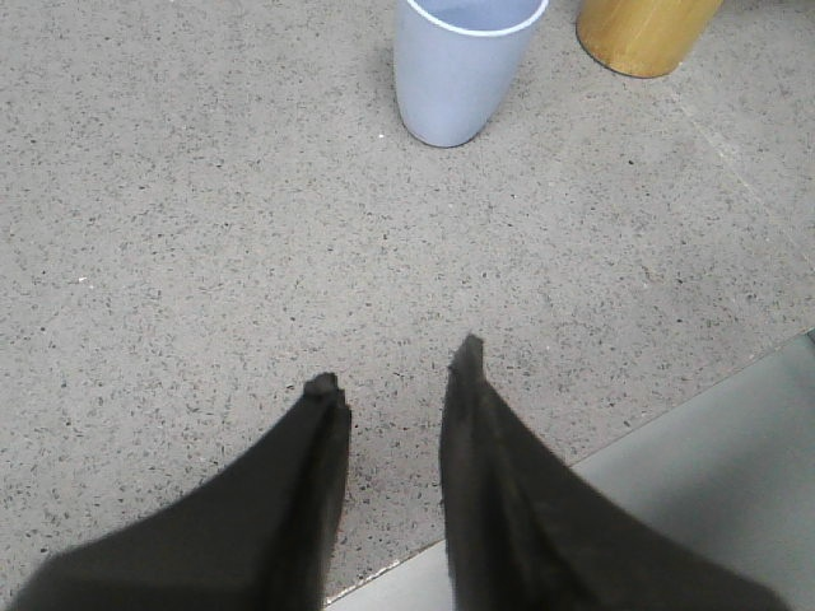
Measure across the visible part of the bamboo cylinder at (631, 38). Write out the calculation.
True size ≈ 7.5 cm
Edge pixels: (580, 38), (695, 38)
Size in the image = 695 − 580 = 115 px
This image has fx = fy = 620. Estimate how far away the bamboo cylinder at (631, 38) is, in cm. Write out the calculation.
Distance = focal length × true size / size in the image = 620 × 7.5 / 115 = 40.4 cm
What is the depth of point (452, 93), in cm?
34.2
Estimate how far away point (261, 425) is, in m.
0.312
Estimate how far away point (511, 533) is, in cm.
7.8
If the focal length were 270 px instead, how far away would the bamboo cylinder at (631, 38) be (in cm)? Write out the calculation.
Distance = focal length × true size / size in the image = 270 × 7.5 / 115 = 17.6 cm
